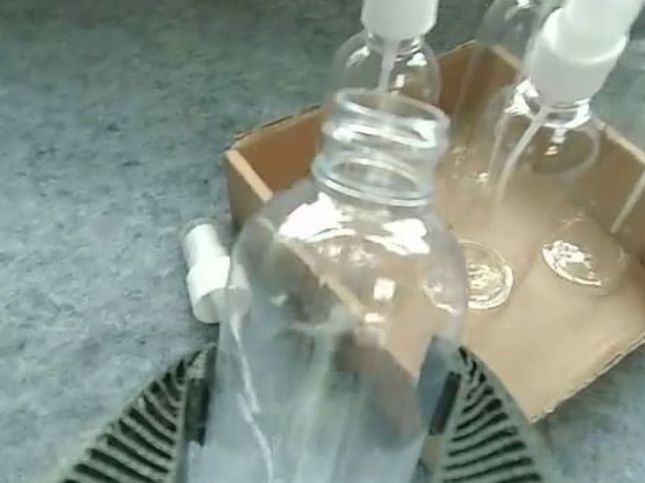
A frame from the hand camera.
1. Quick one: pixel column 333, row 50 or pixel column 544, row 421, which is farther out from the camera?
Pixel column 333, row 50
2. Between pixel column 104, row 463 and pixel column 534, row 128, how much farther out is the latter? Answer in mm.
Approximately 100 mm
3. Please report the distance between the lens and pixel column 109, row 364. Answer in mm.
Approximately 233 mm
